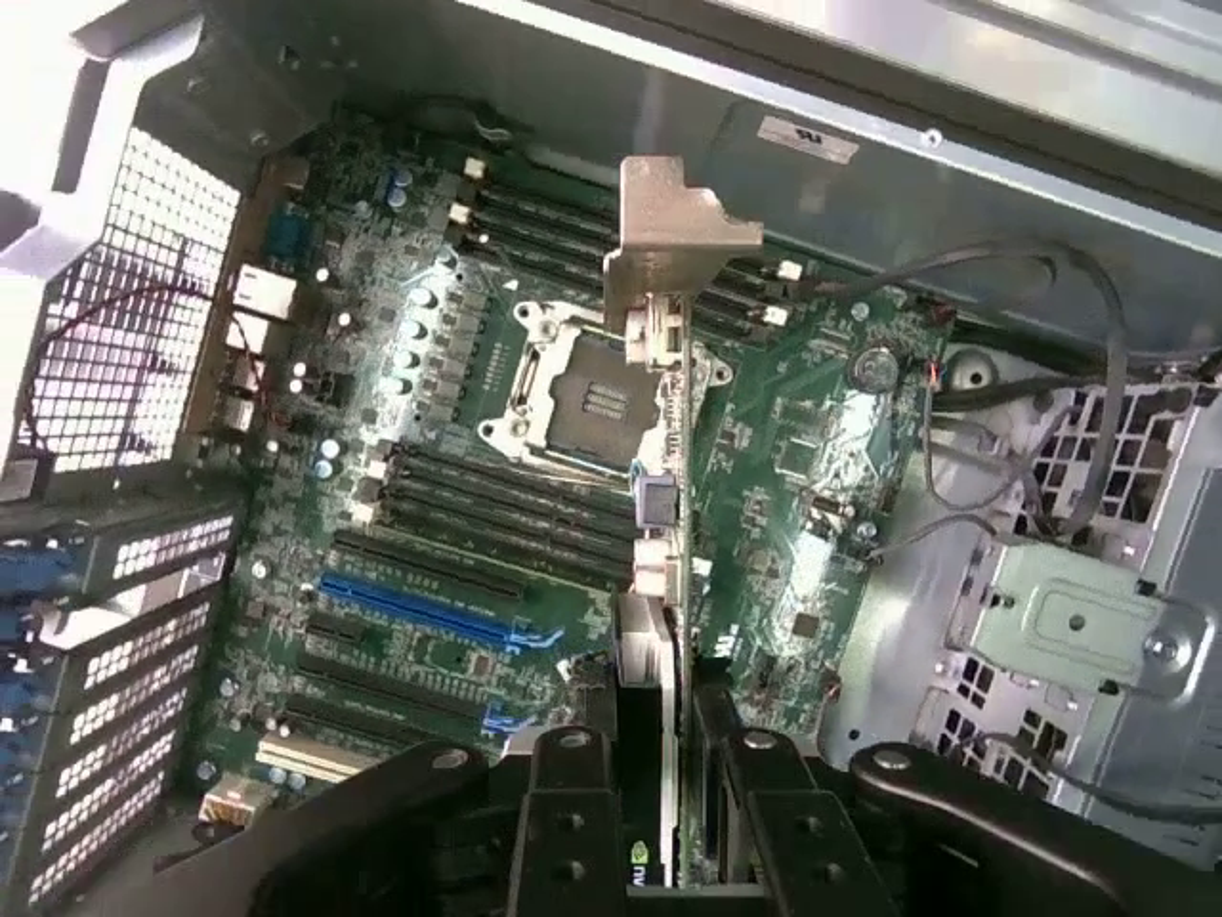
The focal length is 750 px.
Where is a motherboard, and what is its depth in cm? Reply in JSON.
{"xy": [447, 438], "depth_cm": 34.2}
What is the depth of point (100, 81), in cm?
20.2
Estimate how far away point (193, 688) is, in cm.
34.2
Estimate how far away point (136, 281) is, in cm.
24.9
